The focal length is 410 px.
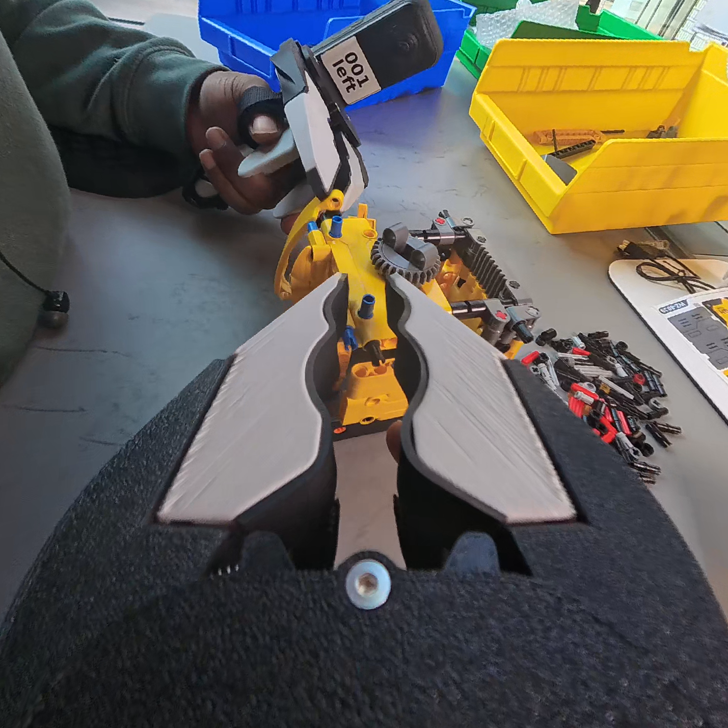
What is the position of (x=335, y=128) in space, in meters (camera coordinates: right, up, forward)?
(-0.018, 0.163, 0.264)

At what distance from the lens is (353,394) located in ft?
0.543

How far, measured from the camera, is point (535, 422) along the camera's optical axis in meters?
0.080

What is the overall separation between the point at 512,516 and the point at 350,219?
5.79 inches

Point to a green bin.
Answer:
(587, 20)

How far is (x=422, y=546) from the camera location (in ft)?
0.658

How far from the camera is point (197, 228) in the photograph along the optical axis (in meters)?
0.309

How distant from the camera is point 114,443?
20.9cm

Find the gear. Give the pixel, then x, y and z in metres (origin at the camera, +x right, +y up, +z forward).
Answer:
(391, 259), at (0.011, 0.042, 0.156)

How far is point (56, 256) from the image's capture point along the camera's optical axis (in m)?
0.254

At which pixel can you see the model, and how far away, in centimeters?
(370,385), 16.3 centimeters

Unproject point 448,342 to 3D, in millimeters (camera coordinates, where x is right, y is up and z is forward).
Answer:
(21, 6, 100)

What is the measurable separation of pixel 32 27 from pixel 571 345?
452 mm

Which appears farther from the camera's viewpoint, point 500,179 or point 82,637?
point 500,179

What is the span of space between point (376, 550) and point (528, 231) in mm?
320

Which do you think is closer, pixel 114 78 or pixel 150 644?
pixel 150 644

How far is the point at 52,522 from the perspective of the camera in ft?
0.614

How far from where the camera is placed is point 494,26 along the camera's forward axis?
1.688 feet

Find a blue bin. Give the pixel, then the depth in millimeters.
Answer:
(296, 4), 522 millimeters

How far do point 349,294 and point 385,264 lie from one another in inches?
0.71

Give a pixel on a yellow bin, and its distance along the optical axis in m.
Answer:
(624, 147), 0.294 m

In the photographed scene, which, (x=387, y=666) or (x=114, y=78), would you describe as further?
(x=114, y=78)
